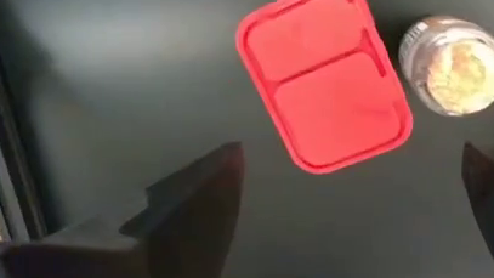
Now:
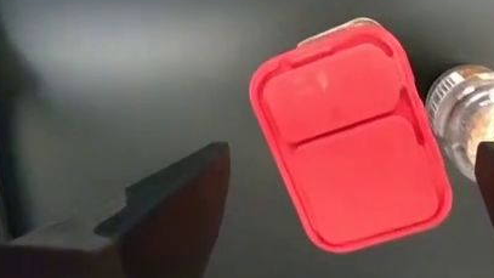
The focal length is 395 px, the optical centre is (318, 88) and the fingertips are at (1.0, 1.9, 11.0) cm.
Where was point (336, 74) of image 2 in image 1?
[307, 20]
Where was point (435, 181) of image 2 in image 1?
[396, 107]
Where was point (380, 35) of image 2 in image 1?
out of view
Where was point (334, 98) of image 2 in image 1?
[307, 41]
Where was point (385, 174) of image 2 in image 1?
[354, 103]
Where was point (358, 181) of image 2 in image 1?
[333, 110]
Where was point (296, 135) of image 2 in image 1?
[278, 75]
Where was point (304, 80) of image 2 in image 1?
[281, 28]
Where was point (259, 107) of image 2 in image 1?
[245, 54]
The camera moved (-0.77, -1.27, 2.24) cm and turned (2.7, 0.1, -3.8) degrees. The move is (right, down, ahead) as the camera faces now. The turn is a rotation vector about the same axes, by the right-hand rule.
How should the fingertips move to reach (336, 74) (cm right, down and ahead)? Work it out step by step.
Match in image 1: (307, 20)
Lens distortion: small
Corrected for the turn = (307, 20) rotated by (-2.7, -0.1, 3.8) degrees = (310, 38)
Parallax in y = 38 - 74 = -36 px
Pixels from centre = 38 - 88 = -50 px
Depth = (focal length · move down - pixels from centre · move ahead) / parallax = (395 · (-1.27) - (-50) · 2.24) / (-36) = (-501.65 - (-112)) / (-36) = -389.65 / (-36) = 10.8 cm
Right of the camera = (x - centre x) · depth / focal length = (336 - 318) · 10.8 / 395 = 0.5 cm
Down from the camera = (y - centre y) · depth / focal length = (74 - 88) · 10.8 / 395 = -0.4 cm
From the fingertips = (right, down, depth) - fingertips = (0.5, -0.4, 10.8) - (1.0, 1.9, 11.0) = (-0.5, -2.3, -0.2) cm
Would closing now pinch that exact spot? no
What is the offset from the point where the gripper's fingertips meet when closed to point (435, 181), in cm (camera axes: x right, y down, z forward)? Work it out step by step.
Match in image 1: (396, 107)
Lens distortion: small
Corrected for the turn = (396, 107) rotated by (-2.7, -0.1, 3.8) degrees = (394, 131)
Parallax in y = 131 - 181 = -50 px
Pixels from centre = 131 - 88 = 43 px
Depth = (focal length · move down - pixels from centre · move ahead) / parallax = (395 · (-1.27) - 43 · 2.24) / (-50) = (-501.65 - 96.32) / (-50) = -597.97 / (-50) = 12.0 cm
Right of the camera = (x - centre x) · depth / focal length = (435 - 318) · 12.0 / 395 = 3.6 cm
Down from the camera = (y - centre y) · depth / focal length = (181 - 88) · 12.0 / 395 = 2.8 cm
From the fingertips = (right, down, depth) - fingertips = (3.6, 2.8, 12.0) - (1.0, 1.9, 11.0) = (2.6, 0.9, 1.0) cm
Would closing now pinch that exact spot? maybe
